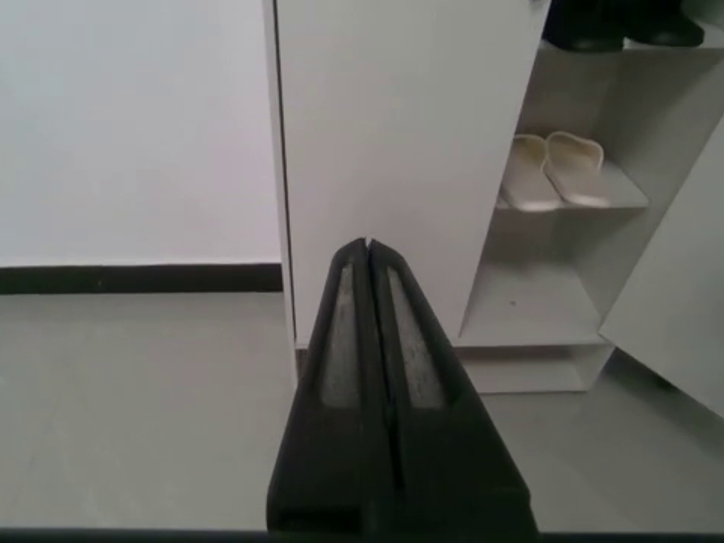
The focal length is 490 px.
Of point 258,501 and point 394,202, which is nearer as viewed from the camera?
point 394,202

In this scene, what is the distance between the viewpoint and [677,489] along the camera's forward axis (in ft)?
2.520

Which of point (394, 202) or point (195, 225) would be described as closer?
point (394, 202)

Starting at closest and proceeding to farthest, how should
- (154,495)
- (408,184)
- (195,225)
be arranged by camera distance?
(408,184)
(154,495)
(195,225)

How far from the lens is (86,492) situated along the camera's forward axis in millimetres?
682

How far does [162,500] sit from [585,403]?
0.699 m

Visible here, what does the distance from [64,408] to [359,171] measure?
640mm

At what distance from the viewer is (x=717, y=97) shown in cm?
56.9

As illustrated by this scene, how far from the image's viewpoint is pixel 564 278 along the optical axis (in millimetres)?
862

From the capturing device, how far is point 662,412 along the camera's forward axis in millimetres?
859

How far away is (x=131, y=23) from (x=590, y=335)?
2.621ft

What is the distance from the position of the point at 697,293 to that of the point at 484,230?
28.0cm

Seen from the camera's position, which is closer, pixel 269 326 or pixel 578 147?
pixel 578 147

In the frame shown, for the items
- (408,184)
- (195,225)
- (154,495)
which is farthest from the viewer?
(195,225)

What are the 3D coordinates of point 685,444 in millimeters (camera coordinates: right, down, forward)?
(519, 279, 824)

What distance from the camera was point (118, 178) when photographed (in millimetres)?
792

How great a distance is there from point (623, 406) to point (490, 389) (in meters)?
0.230

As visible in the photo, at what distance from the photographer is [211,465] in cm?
72.4

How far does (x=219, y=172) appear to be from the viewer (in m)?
0.801

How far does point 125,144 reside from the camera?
0.754 metres

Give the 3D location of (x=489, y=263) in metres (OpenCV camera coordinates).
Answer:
(0.219, -0.014, 0.874)

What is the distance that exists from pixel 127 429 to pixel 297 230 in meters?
0.465

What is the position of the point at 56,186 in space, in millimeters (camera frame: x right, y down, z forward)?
(-512, -143, 789)
